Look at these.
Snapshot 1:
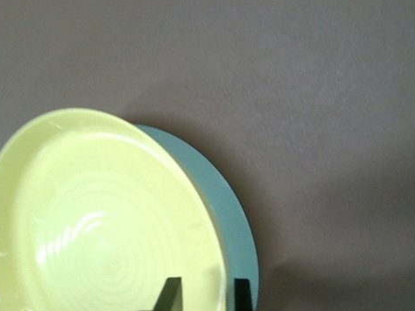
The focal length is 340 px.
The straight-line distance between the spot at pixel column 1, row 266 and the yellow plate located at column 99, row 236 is 95 mm.
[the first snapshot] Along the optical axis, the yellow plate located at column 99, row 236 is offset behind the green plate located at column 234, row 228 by 47 mm.
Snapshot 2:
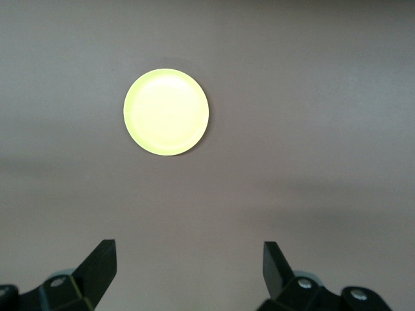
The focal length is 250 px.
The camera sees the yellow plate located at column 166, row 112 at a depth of 553 mm.
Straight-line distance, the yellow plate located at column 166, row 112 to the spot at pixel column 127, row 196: 215 mm.
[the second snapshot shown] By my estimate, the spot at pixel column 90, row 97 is 558 mm from the camera.
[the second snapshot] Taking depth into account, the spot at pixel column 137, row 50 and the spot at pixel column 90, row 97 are 147 mm apart.
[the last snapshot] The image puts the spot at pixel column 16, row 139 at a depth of 576 mm.
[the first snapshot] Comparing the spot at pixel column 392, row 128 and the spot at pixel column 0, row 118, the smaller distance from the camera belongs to the spot at pixel column 392, row 128.
